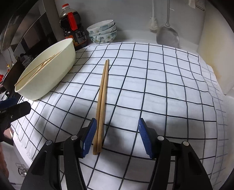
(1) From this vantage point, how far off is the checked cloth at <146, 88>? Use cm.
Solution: 17.7 cm.
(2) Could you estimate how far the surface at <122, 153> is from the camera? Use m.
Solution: Looks like 0.117 m.
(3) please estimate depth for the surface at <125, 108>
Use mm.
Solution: That's 158 mm.
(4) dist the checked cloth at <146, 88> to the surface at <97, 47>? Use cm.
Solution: I'd say 24.4 cm.
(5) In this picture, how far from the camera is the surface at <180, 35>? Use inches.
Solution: 10.1 in, roughly.
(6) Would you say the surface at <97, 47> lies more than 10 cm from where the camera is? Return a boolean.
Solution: True
